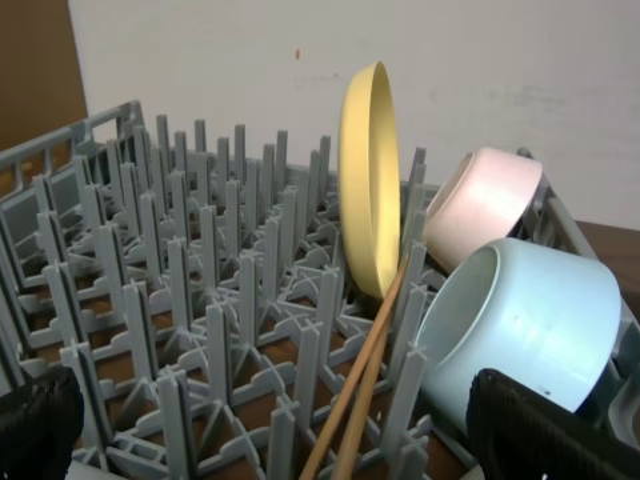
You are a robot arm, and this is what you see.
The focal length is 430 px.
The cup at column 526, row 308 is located 15.3 cm from the end effector's fingertips.
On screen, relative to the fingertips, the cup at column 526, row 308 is higher.
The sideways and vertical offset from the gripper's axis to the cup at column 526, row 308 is 11.6 cm to the right and 4.1 cm down.
